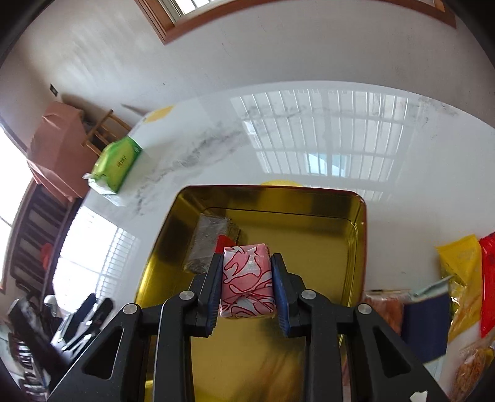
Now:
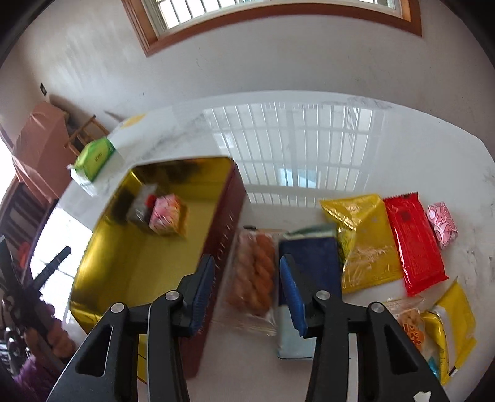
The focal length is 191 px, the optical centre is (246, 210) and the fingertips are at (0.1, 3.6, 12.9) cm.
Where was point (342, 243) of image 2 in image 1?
[454, 298]
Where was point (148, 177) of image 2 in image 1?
[203, 201]
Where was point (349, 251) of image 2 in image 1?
[459, 306]
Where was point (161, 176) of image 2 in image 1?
[220, 198]
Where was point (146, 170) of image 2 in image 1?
[199, 192]
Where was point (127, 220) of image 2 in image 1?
[187, 268]
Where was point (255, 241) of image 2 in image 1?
[385, 309]
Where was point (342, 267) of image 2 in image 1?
[450, 322]
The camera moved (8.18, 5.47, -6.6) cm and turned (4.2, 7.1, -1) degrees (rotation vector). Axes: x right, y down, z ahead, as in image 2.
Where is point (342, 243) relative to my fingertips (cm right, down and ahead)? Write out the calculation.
In image 1: (454, 298)
Lens distortion: too large to triangulate
Estimated depth ≈ 15.6 cm
Right of the camera ≈ 8.7 cm
Down from the camera ≈ 3.0 cm
Offset = (right, down, depth) - fingertips = (8.7, 3.0, 15.6) - (0.1, 3.6, 12.9) = (8.6, -0.6, 2.7) cm
Would the fingertips close on that exact spot? no
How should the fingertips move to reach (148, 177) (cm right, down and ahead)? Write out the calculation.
In image 1: (203, 201)
Lens distortion: too large to triangulate
Estimated depth ≈ 26.2 cm
Right of the camera ≈ -15.2 cm
Down from the camera ≈ -5.0 cm
Offset = (right, down, depth) - fingertips = (-15.2, -5.0, 26.2) - (0.1, 3.6, 12.9) = (-15.3, -8.6, 13.3) cm
Would the fingertips close on that exact spot? no
